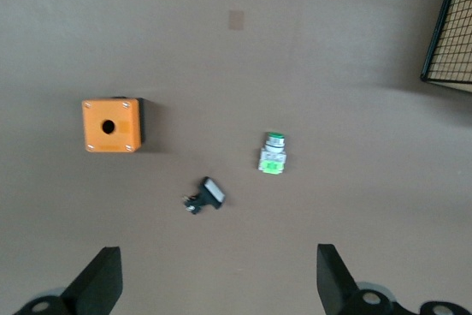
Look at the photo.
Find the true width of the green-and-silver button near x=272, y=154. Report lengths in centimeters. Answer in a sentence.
A gripper closing on the green-and-silver button near x=272, y=154 needs an opening of about 4.0 centimetres.
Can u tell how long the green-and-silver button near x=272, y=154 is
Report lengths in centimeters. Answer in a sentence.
From one end to the other, the green-and-silver button near x=272, y=154 is roughly 6.7 centimetres.
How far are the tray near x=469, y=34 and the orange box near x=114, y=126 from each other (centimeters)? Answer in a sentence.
The 3D distance between the tray near x=469, y=34 and the orange box near x=114, y=126 comes to 52.4 centimetres.
